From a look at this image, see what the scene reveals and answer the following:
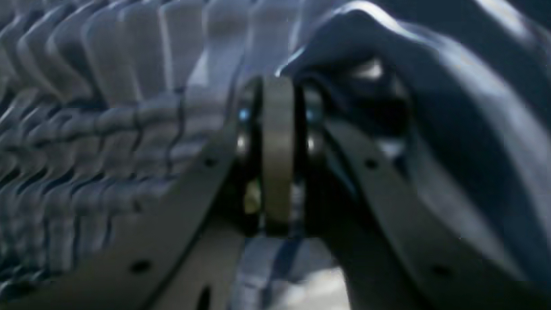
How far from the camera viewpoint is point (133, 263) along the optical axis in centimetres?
5.9

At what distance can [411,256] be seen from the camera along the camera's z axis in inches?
2.29

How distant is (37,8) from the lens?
9.65 inches

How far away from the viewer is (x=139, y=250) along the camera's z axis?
0.06 meters

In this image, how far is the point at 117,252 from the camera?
6.1cm

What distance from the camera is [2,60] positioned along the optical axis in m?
0.26

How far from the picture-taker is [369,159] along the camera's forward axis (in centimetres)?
8.3

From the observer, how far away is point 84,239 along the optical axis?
0.28m

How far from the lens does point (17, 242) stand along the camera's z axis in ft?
0.99
